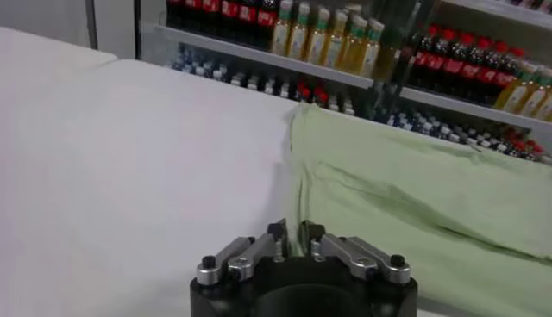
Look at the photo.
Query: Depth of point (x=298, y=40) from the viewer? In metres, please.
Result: The depth is 0.866 m.
